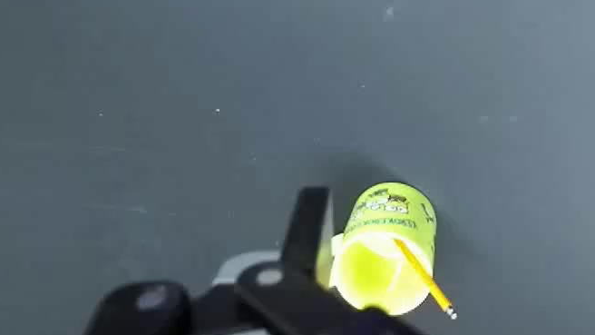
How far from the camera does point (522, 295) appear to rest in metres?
0.666

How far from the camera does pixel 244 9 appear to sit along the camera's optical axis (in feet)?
1.978

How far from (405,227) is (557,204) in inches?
6.31

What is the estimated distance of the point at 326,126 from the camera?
0.634 m

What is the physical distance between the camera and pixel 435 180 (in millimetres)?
632

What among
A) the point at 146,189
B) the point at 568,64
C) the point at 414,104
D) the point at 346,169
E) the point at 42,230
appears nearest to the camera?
the point at 568,64

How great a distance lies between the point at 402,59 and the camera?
58.9cm

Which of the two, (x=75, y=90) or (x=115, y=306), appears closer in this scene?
(x=115, y=306)

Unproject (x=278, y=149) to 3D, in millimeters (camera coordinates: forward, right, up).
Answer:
(656, -17, 18)

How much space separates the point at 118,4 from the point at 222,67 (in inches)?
4.26

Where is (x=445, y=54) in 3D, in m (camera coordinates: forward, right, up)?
(0.577, 0.132, 0.101)

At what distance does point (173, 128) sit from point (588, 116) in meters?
0.394

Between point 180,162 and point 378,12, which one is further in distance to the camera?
point 180,162

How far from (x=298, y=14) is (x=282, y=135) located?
12.1cm

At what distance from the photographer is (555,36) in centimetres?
54.8

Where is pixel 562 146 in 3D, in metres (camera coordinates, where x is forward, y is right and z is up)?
(0.589, 0.245, 0.019)

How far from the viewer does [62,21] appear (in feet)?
2.128

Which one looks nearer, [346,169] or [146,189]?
[346,169]

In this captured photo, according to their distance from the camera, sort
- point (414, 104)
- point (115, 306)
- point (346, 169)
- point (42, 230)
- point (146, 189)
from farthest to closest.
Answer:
point (42, 230) > point (146, 189) > point (346, 169) > point (414, 104) > point (115, 306)

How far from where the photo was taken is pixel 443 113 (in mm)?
602

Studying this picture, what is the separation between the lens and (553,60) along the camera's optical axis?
557 millimetres

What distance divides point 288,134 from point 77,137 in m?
0.216

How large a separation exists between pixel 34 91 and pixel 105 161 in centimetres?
9.4
